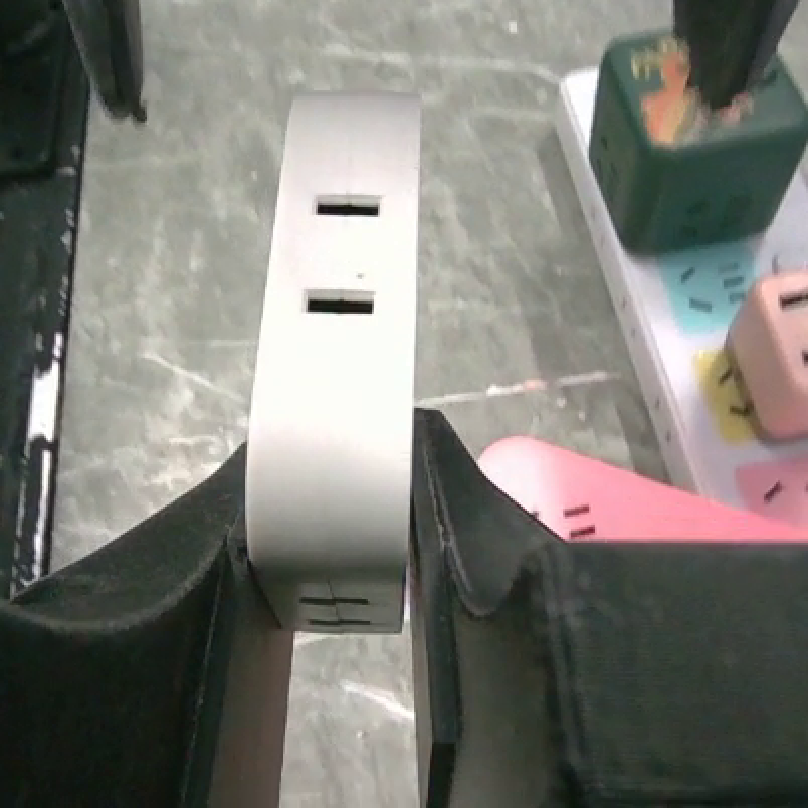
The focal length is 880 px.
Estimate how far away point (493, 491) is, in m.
0.104
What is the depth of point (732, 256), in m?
0.316
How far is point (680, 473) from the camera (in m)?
0.294
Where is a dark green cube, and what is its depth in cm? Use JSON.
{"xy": [694, 193], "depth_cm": 29.0}
